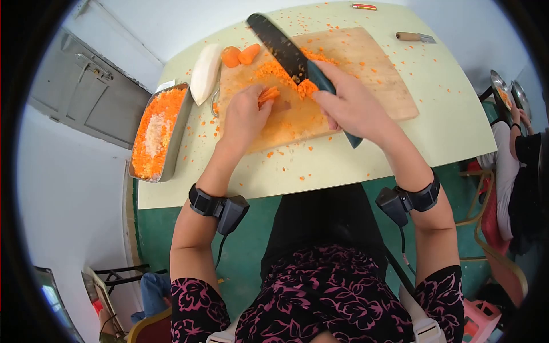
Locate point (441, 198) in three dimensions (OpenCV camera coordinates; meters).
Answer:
(0.233, 0.038, 0.185)

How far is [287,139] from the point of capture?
0.939 ft

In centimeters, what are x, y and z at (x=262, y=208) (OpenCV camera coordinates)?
(-13.8, 21.4, 102.8)

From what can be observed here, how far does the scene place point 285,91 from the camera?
300 mm

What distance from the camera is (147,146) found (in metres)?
0.335

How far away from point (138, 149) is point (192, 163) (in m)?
0.209

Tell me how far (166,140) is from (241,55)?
256 mm

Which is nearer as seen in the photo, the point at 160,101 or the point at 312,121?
the point at 312,121

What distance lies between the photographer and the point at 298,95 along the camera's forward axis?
292 millimetres

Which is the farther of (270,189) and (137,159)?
(137,159)

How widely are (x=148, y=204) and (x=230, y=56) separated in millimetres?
426

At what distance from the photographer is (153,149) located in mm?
318

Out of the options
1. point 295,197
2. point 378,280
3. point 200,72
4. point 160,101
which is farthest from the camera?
point 295,197

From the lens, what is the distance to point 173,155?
0.336 metres

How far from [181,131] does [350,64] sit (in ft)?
1.309

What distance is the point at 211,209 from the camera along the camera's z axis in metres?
0.256

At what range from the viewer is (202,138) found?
348 millimetres

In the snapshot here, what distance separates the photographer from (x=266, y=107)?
27.6 cm

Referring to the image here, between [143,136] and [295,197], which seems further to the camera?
[295,197]

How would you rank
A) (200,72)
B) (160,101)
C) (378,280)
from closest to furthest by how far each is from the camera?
1. (378,280)
2. (200,72)
3. (160,101)

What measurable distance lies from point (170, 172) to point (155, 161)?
0.148 feet

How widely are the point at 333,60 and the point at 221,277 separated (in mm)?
1288

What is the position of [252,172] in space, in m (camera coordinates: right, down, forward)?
(-0.058, -0.001, 0.306)
